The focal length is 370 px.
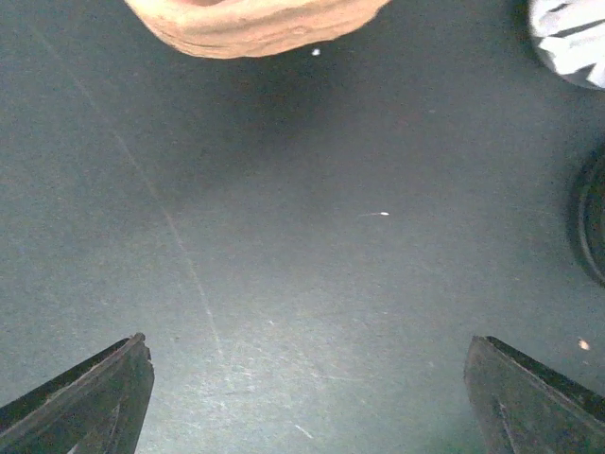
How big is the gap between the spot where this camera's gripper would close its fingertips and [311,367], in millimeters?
103

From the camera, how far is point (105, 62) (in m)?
0.17

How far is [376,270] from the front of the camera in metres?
0.19

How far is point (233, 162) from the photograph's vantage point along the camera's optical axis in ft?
0.59

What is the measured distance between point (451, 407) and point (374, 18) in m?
0.20

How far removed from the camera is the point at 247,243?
18.3cm

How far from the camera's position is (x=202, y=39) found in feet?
0.39

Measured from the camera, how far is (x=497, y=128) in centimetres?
18.1

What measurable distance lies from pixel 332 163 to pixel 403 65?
2.27 inches

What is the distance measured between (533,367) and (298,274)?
0.399ft

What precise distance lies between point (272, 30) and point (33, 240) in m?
0.15

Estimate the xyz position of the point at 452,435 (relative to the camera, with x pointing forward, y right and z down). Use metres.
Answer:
(0.198, 0.083, 0.112)

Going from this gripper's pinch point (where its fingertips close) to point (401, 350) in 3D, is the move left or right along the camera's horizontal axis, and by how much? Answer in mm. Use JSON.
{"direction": "right", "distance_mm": 51}

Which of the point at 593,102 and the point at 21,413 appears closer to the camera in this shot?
the point at 21,413

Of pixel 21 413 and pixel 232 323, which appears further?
pixel 232 323

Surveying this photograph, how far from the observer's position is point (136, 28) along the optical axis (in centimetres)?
17.1

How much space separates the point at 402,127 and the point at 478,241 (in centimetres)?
7.0

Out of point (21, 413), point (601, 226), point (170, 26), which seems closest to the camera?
point (21, 413)

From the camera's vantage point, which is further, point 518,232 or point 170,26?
point 518,232

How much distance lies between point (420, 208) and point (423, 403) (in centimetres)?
10.4

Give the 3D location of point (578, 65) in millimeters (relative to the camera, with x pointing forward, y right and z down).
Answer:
(169, 129, -75)

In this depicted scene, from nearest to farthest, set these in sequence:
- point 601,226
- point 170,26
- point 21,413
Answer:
point 21,413 → point 170,26 → point 601,226

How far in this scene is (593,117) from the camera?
0.597ft

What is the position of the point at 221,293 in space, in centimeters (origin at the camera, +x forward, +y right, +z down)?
(18.6, -3.9, 3.3)

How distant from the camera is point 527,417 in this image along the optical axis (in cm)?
7.3

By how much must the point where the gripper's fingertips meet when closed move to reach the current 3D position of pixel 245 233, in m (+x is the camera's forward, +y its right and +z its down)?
(0.087, -0.029, -0.031)

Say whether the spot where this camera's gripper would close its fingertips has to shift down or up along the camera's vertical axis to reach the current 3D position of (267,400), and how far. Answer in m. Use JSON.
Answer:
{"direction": "down", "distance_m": 0.057}
